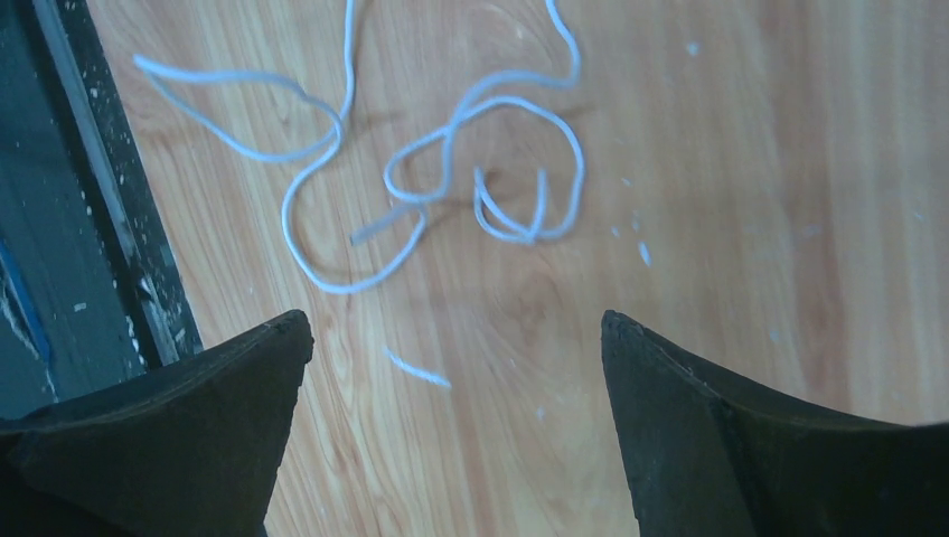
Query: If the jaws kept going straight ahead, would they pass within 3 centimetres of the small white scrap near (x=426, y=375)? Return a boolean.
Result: False
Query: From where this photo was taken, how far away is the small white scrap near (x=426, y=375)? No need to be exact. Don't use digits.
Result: Twenty-one centimetres.
